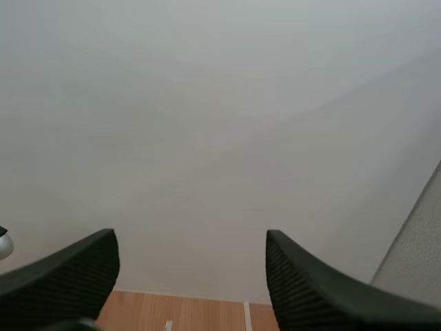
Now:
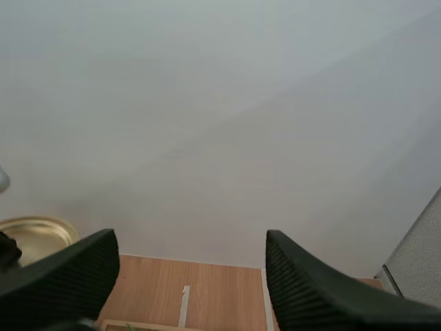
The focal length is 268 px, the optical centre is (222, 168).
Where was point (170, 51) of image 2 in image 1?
[161, 98]
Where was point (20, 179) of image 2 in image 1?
[6, 212]
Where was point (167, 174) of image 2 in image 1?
[154, 208]
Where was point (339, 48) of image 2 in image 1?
[308, 99]
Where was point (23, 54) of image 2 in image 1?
[26, 97]
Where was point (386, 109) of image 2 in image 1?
[351, 151]
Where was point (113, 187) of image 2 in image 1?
[100, 220]
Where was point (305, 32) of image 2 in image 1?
[279, 85]
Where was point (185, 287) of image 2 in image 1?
[168, 322]
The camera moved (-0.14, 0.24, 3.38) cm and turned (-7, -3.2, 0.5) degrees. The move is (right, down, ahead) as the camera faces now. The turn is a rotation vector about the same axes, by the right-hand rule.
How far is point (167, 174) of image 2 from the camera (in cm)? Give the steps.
Match in image 1: (154, 208)
Lens distortion: small
Corrected for the turn = (154, 208) rotated by (7, 3.2, -0.5) degrees = (171, 175)
Parallax in x = 171 - 167 = 4 px, too small to triangulate
Depth by eye ~ 45.2 cm
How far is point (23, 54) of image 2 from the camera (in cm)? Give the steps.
Match in image 1: (26, 97)
Lens distortion: small
Corrected for the turn = (26, 97) rotated by (7, 3.2, -0.5) degrees = (40, 66)
Parallax in x = 40 - 23 = 17 px
Pixels from centre = 40 - 222 = -182 px
Depth = (focal length * move right - pixels from centre * move ahead) / parallax = (268 * (-0.14) - (-182) * 3.38) / 17 = (-37.52 - (-615.16)) / 17 = 577.64 / 17 = 34.0 cm
